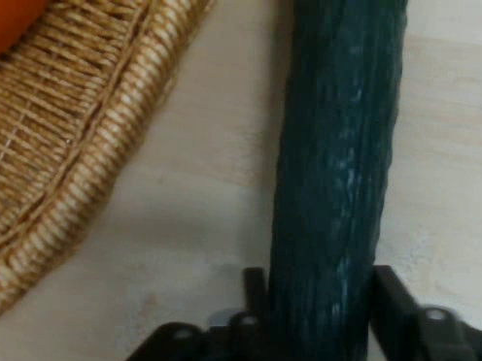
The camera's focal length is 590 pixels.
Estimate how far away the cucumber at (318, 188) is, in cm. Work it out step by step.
True size ≈ 3.2 cm
Edges: (277, 184), (384, 196)
Apparent size = √((384 − 277)² + (196 − 184)²) = 108 px
Distance = focal length × true size / apparent size = 590 × 3.2 / 108 = 17.5 cm
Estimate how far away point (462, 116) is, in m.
0.215
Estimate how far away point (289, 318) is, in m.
0.173
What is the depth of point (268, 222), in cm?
21.9
